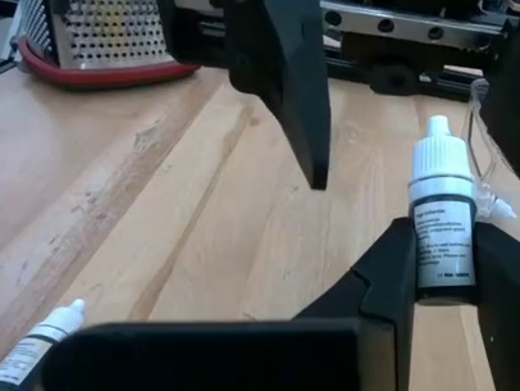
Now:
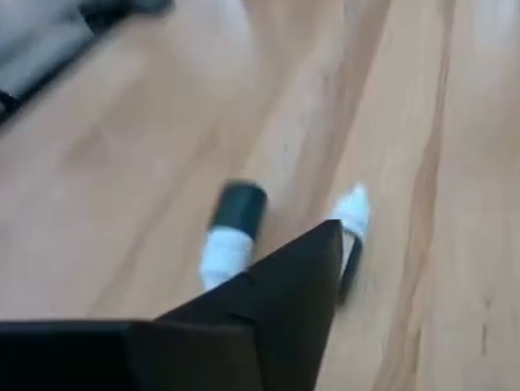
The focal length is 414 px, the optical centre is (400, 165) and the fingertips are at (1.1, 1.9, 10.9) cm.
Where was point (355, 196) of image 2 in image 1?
[72, 307]
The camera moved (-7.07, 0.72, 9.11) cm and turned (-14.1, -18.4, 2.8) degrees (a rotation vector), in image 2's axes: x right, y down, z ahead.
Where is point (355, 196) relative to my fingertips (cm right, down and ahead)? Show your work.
In image 1: (72, 307)
Lens distortion: small
Without the rotation = (72, 307) rotated by (14.1, 18.4, -2.8) degrees = (263, 195)
Disparity in x = 263 − 355 = -92 px
Pixels from centre = 263 − 400 = -137 px
Depth = (focal length × move right − pixels from centre × move ahead) ÷ disparity = (414 × (-7.07) − (-137) × 9.11) ÷ (-92) = (-2926.98 − (-1248.07)) ÷ (-92) = -1678.91 ÷ (-92) = 18.2 cm
Right of the camera = (x − centre x) × depth ÷ focal length = (355 − 400) × 18.2 ÷ 414 = -2.0 cm
Down from the camera = (y − centre y) × depth ÷ focal length = (196 − 165) × 18.2 ÷ 414 = 1.4 cm
Offset = (right, down, depth) − fingertips = (-2.0, 1.4, 18.2) − (1.1, 1.9, 10.9) = (-3.1, -0.5, 7.3) cm
Between the fingers? no
